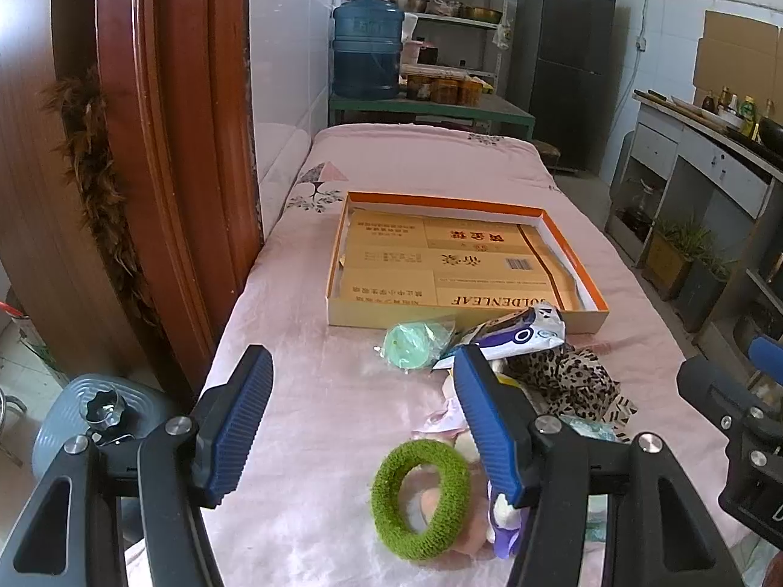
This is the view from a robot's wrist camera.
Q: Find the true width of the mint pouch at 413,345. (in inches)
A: It's about 1.5 inches across.
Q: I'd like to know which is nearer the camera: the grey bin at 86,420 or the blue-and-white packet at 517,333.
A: The blue-and-white packet sits closer.
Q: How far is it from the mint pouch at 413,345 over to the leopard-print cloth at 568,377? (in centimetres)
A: Looks like 12.8 centimetres.
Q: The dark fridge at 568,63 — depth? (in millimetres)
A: I'd say 1899 millimetres.
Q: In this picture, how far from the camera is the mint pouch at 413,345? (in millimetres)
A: It's about 288 millimetres away.
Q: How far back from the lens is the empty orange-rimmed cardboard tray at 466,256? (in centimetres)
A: Looks like 44.1 centimetres.
